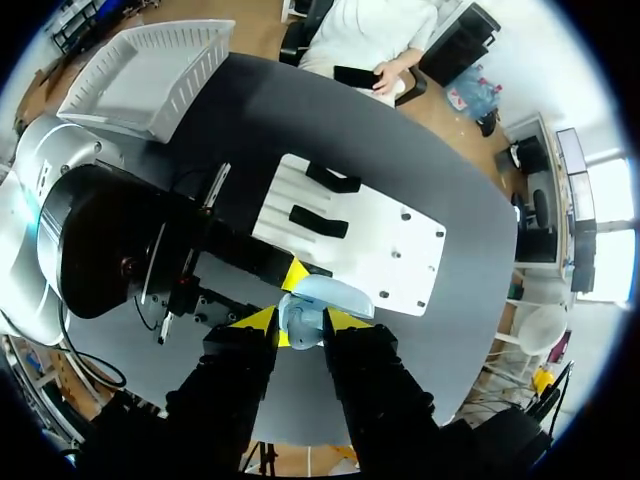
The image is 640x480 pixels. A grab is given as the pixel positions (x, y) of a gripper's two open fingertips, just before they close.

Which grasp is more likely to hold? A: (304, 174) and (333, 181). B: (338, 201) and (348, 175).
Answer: B

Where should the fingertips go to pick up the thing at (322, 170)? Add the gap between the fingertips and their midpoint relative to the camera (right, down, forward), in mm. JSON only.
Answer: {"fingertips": [[326, 196], [336, 169]], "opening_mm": 41, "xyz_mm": [30, -67, 271]}

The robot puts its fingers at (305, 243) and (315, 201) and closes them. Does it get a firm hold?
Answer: No

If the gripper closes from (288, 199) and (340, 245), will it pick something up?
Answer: Yes

